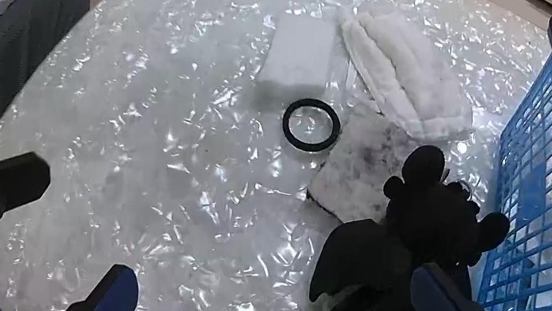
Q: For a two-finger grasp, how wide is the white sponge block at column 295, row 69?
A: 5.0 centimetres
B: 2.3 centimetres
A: A
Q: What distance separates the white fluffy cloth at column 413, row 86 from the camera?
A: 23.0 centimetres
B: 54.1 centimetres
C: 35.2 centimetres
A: A
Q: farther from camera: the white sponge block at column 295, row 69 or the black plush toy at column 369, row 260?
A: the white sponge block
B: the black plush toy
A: A
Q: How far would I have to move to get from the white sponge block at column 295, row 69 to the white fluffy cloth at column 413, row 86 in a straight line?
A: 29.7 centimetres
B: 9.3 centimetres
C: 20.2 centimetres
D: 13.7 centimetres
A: B
